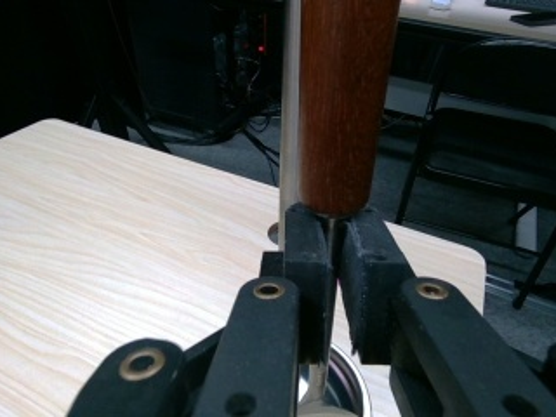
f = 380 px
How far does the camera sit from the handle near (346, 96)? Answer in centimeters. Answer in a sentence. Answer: The handle near (346, 96) is at a depth of 7.7 cm.
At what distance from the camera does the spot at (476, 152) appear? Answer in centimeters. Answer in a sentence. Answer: The range from the camera to the spot at (476, 152) is 103.1 cm.
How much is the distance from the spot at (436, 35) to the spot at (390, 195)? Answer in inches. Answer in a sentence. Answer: As the crow flies, the spot at (436, 35) to the spot at (390, 195) is 29.9 in.
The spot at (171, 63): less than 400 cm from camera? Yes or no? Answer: yes
